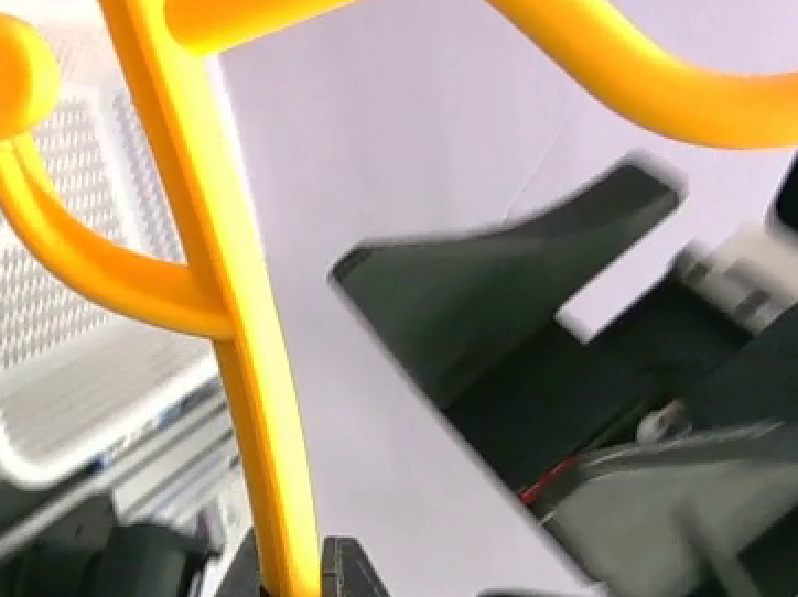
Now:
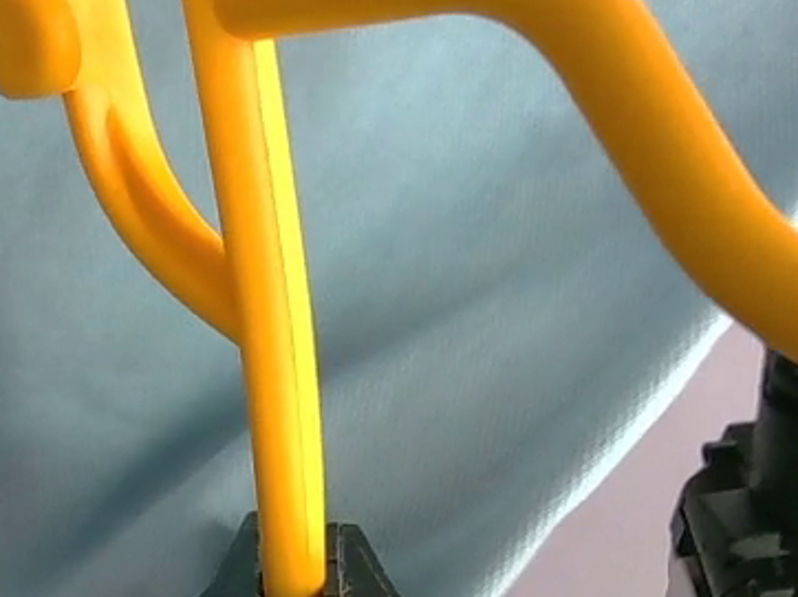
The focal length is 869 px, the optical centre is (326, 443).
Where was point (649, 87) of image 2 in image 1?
moved
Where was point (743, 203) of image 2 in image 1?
moved
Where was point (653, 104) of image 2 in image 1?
moved
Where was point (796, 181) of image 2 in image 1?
out of view
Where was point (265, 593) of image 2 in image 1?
on the gripper
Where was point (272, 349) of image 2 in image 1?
moved
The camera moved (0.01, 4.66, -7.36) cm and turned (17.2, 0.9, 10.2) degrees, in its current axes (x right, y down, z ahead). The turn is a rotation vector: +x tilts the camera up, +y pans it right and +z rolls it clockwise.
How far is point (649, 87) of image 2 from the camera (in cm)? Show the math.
Match in image 1: it moved, so can't triangulate
Estimated depth ≈ 7.7 cm
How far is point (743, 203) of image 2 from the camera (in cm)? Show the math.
Match in image 1: it moved, so can't triangulate
Estimated depth ≈ 7.8 cm
